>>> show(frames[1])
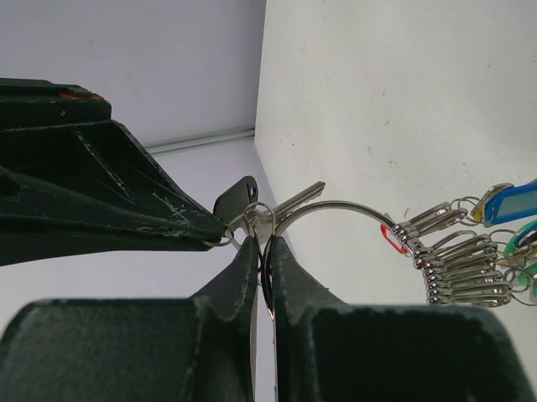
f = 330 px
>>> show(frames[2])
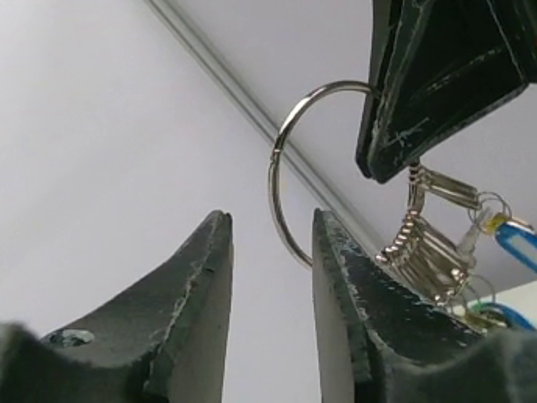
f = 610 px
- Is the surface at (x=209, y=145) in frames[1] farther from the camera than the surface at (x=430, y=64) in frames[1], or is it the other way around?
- The surface at (x=209, y=145) in frames[1]
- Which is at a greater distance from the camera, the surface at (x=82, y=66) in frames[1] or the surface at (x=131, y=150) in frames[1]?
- The surface at (x=82, y=66) in frames[1]
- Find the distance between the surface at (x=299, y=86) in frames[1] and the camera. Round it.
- 21 inches
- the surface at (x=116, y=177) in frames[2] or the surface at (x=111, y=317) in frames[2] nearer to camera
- The surface at (x=111, y=317) in frames[2]
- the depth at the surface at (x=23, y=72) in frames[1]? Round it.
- 25 inches
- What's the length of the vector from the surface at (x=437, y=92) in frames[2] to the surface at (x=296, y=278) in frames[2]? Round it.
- 30 inches
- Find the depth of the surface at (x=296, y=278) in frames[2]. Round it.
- 40 inches
